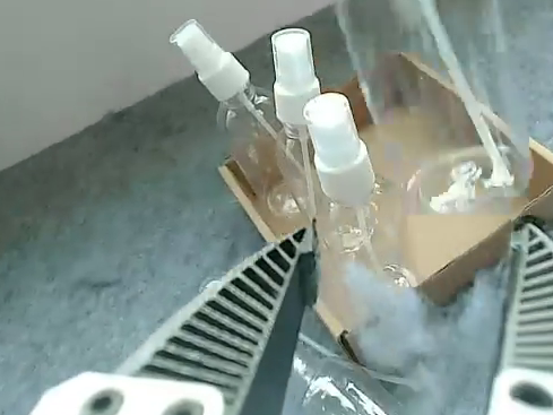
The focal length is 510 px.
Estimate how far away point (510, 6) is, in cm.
44.1
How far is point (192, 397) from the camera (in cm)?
7.6
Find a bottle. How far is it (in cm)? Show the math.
Position in the image: (245, 114)
Edges: (217, 115), (263, 90)
Size in the image = sqrt((263 - 217)^2 + (115 - 90)^2) = 52 px
Physical size: about 3.0 cm
Distance from the camera = focal length * physical size / size in the image = 510 * 3.0 / 52 = 29.4 cm
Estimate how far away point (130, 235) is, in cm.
37.4
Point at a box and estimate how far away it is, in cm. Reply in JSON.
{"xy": [449, 248], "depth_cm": 30.2}
